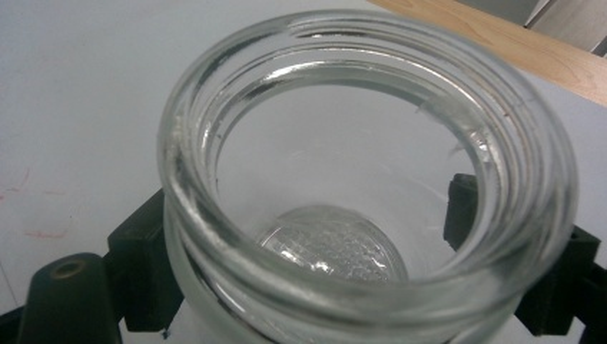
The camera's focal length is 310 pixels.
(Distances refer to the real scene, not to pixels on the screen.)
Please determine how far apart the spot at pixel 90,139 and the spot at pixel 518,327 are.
About 8.6 in.
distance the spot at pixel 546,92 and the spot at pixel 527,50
Roughly 2.2 in in a straight line.
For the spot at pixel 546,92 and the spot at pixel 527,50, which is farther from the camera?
The spot at pixel 527,50 is farther.
